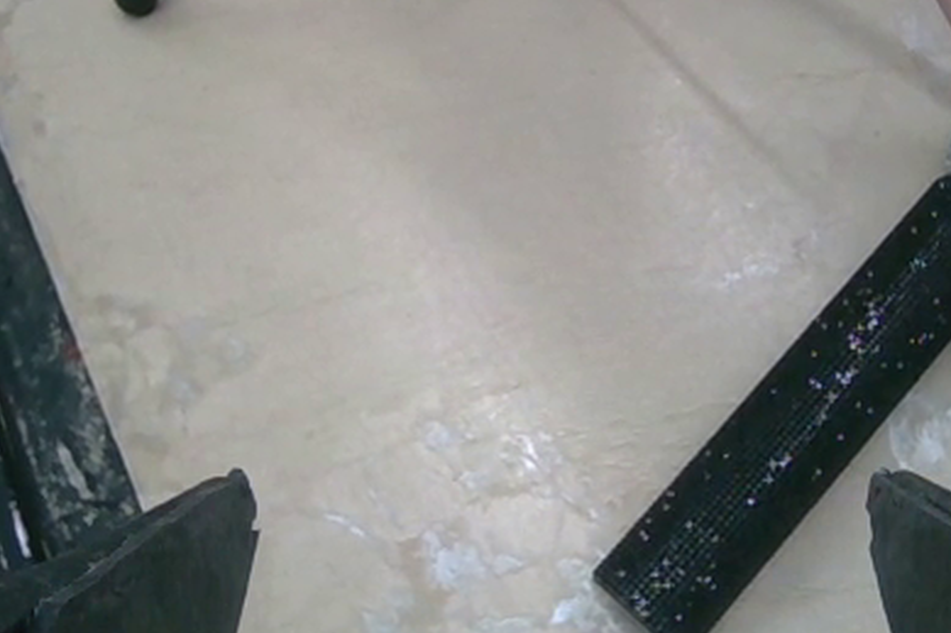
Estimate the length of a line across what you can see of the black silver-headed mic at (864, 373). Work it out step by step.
Actual span ≈ 3.7 cm
Opposite edges: (810, 326), (898, 403)
Span in the image = √((898 − 810)² + (403 − 326)²) = 117 px
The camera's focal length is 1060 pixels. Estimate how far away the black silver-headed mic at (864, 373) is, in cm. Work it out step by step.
Depth = focal length × actual span / span in the image = 1060 × 3.7 / 117 = 33.5 cm
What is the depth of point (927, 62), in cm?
43.9
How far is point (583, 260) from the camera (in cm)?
41.1
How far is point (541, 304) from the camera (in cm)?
40.3
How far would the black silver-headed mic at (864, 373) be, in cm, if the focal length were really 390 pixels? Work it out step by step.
Depth = focal length × actual span / span in the image = 390 × 3.7 / 117 = 12.3 cm
